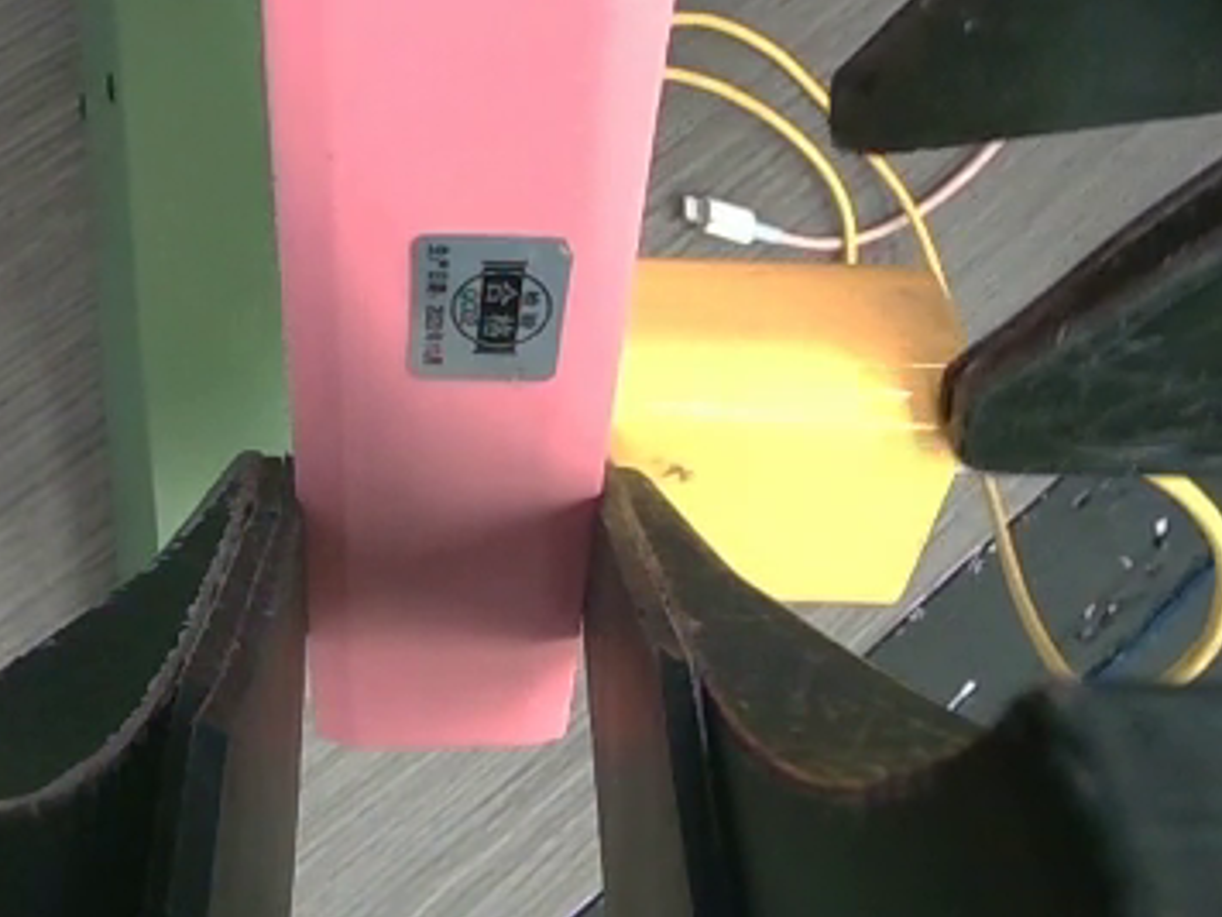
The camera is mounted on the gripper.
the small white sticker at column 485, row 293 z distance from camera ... 4.4 in
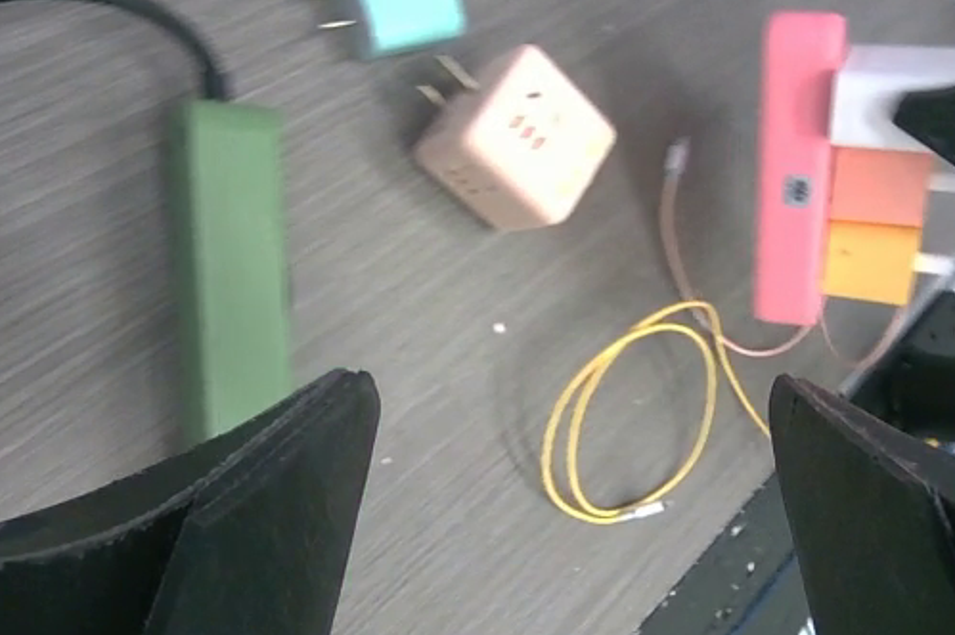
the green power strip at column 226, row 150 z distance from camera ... 9.8 in
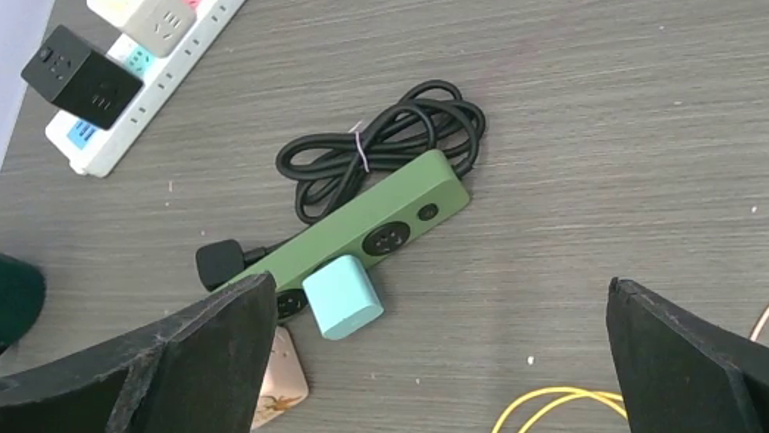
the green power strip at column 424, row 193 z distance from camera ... 15.4 in
